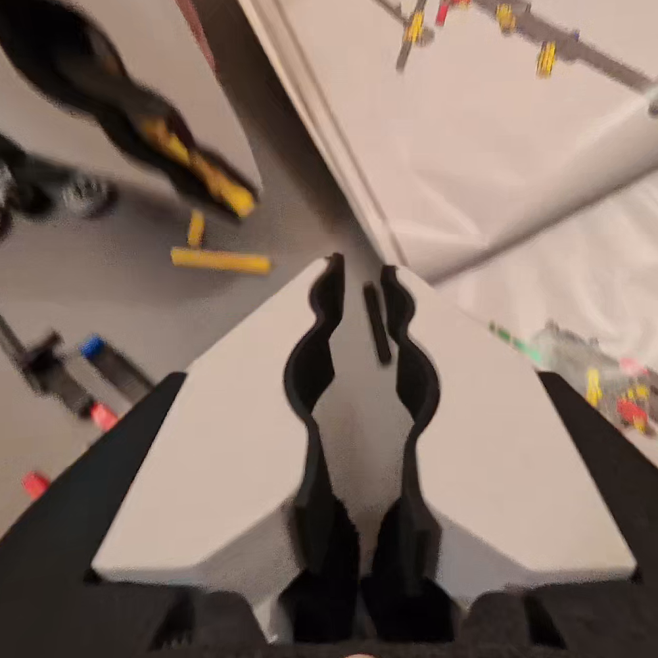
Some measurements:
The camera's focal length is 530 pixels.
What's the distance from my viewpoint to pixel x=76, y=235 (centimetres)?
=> 22.8
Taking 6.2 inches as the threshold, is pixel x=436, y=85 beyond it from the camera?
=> Yes.
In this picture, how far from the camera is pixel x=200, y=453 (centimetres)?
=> 8.1
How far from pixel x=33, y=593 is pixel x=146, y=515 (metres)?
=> 0.014
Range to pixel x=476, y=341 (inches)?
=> 4.0
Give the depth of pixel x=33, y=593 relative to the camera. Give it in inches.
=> 2.5
